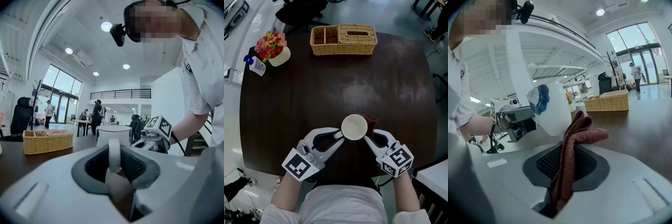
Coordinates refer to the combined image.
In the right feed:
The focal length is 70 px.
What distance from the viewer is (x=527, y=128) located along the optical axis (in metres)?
0.225

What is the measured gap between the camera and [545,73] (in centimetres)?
146.1

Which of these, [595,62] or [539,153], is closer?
[539,153]

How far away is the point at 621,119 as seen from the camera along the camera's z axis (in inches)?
9.09

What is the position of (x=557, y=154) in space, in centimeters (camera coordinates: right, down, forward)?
(-0.5, 6.1, 8.7)

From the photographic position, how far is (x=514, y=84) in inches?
33.31

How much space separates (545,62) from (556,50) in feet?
2.773

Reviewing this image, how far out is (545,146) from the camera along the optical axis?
0.288 ft

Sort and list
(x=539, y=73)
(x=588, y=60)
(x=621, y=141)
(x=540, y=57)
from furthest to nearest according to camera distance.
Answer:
(x=588, y=60) → (x=540, y=57) → (x=539, y=73) → (x=621, y=141)

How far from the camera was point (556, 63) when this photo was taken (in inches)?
116.69

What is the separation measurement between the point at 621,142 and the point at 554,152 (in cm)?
21.6

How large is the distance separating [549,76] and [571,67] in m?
0.660

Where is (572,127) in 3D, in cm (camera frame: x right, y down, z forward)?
(2.0, 2.5, 10.4)

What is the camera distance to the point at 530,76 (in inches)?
34.45

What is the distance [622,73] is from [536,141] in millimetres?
5191

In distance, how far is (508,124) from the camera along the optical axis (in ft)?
0.595

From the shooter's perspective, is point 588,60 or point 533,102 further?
point 588,60
